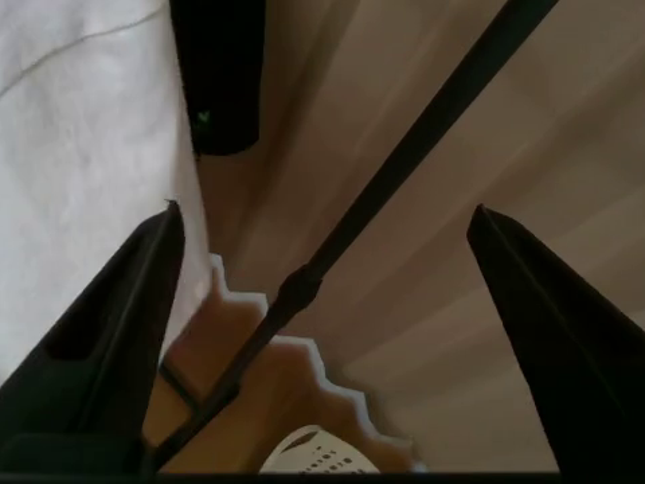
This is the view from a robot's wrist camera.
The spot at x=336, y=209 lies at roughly 928 millimeters from the camera.
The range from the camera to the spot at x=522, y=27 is 216 millimeters.
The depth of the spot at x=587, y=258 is 656 millimeters.
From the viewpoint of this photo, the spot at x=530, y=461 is 1010 millimeters away.
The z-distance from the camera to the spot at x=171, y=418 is 953 millimeters.
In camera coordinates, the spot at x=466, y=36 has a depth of 591 millimeters.
